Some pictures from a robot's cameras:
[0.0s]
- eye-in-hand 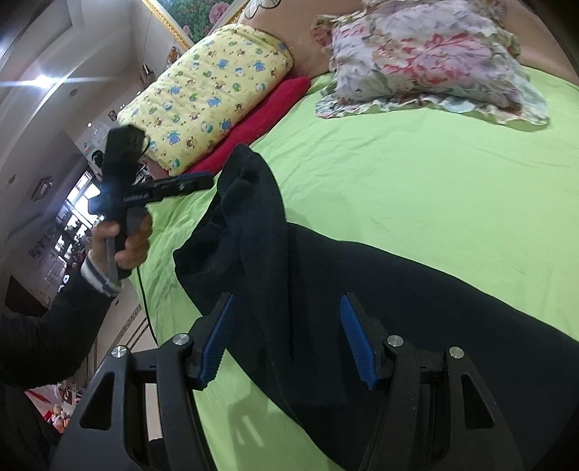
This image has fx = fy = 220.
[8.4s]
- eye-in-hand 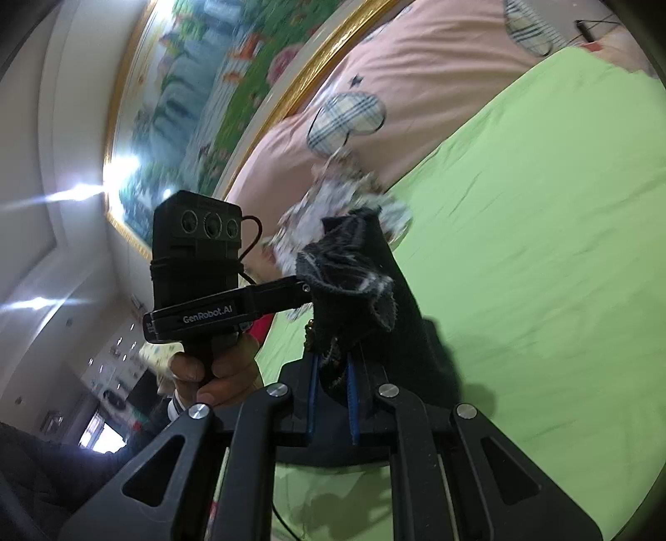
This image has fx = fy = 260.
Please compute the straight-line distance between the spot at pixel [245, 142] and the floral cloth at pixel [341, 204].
57.2 cm
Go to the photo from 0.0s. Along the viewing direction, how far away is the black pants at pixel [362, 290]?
15.2 cm
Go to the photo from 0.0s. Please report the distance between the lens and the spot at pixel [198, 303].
25.4 cm
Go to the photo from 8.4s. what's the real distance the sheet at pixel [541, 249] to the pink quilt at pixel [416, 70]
50.6 cm
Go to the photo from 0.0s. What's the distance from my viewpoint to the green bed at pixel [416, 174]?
20.8 cm
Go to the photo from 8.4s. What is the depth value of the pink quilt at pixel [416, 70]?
42.6 cm
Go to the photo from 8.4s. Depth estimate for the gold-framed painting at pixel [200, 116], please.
81.5 cm
